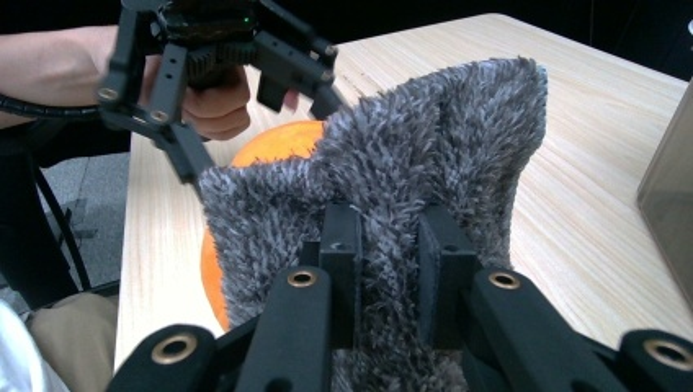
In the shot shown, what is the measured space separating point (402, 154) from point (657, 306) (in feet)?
0.742

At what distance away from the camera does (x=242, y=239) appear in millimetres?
89

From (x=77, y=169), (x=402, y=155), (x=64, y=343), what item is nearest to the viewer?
(x=402, y=155)

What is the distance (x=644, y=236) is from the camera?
9.78 inches

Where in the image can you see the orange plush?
(275, 144)

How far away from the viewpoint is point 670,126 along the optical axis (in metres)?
0.238

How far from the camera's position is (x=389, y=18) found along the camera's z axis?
1.002 meters

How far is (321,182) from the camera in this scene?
0.287ft

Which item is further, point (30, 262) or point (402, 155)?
point (30, 262)

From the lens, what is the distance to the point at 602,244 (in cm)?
24.6

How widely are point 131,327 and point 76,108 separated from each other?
184mm

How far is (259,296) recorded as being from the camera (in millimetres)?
95

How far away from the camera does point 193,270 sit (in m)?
0.253

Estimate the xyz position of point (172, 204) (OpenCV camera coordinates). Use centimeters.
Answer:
(-14.9, 0.7, 30.5)

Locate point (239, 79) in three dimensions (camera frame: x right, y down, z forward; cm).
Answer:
(-6.8, -7.6, 22.8)

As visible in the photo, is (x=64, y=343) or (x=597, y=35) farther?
(x=597, y=35)

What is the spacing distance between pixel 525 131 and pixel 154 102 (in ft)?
0.504

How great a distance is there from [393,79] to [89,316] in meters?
0.411
